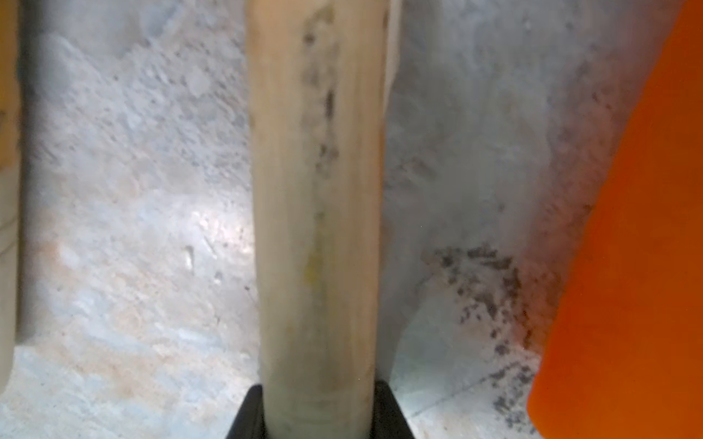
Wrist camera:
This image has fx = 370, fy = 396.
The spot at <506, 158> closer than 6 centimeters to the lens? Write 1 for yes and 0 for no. 0
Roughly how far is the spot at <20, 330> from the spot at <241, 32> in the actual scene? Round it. Around 10 centimeters.
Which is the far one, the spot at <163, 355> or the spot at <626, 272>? Farther: the spot at <163, 355>
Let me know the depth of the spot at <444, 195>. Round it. Roughly 8 centimeters.
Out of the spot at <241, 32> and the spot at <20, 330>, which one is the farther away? I'd go with the spot at <20, 330>.
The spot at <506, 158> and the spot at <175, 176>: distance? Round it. My estimate is 7 centimeters.
